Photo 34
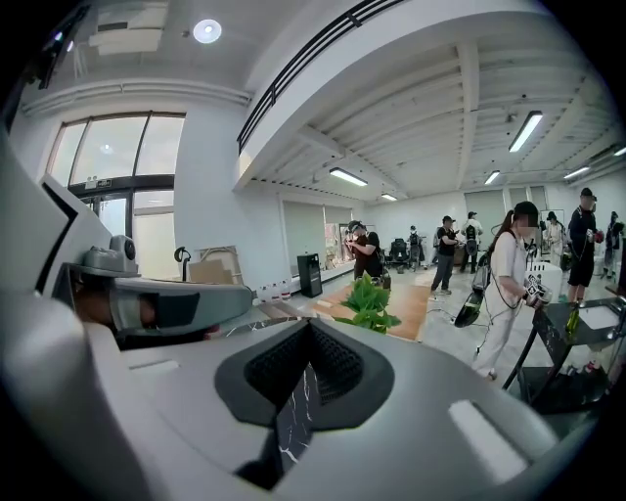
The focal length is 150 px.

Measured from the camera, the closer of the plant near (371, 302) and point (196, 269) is the plant near (371, 302).
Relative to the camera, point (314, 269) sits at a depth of 11.8 ft.
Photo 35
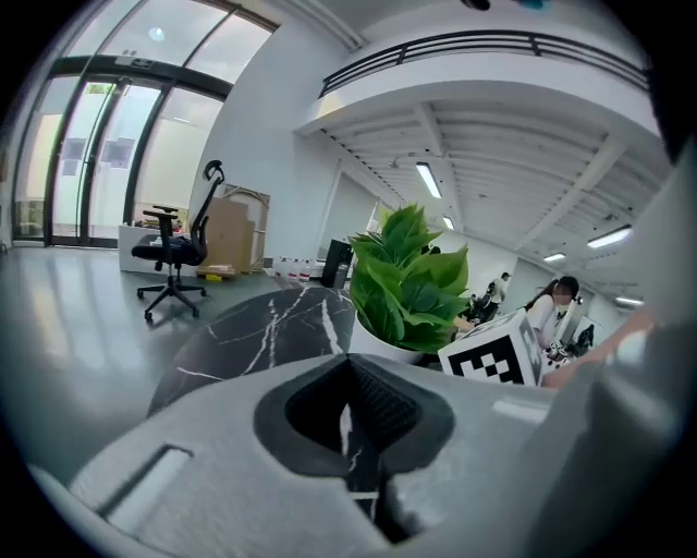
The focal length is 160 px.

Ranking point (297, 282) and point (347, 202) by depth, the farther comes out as point (347, 202).
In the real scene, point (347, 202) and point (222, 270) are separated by 9.7 ft, point to point.
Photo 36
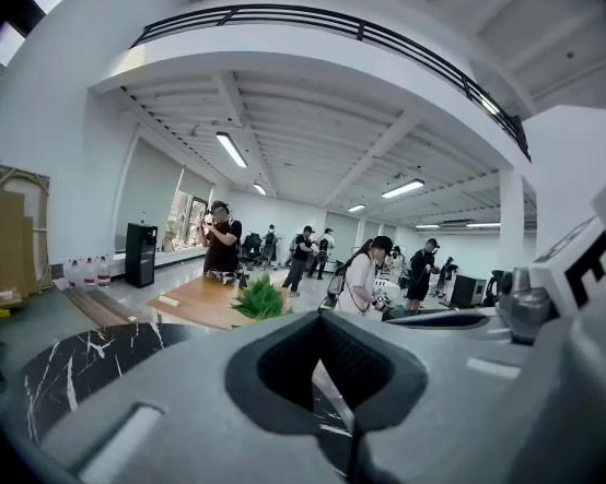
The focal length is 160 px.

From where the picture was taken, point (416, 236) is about 15.7 ft away.
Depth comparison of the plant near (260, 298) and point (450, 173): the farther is point (450, 173).
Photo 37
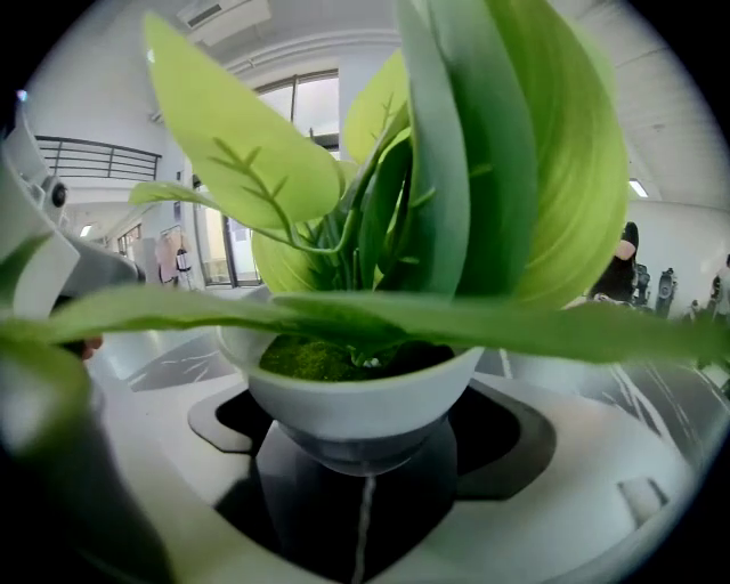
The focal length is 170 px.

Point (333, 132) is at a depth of 7.6 ft.
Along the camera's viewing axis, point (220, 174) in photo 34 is 8.4 ft out.
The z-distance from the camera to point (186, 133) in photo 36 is 8.5 ft.
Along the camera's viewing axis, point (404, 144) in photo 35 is 6.9 ft out.
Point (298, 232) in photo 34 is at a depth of 13.5 ft.
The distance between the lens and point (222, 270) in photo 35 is 5.8 ft.
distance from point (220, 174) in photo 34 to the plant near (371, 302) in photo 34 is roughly 11.3 ft
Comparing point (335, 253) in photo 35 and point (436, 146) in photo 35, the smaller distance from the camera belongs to point (436, 146) in photo 35.
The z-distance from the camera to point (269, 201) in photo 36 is 17.1 ft.
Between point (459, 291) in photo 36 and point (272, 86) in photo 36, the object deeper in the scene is point (459, 291) in photo 36.
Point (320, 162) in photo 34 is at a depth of 8.7 ft.
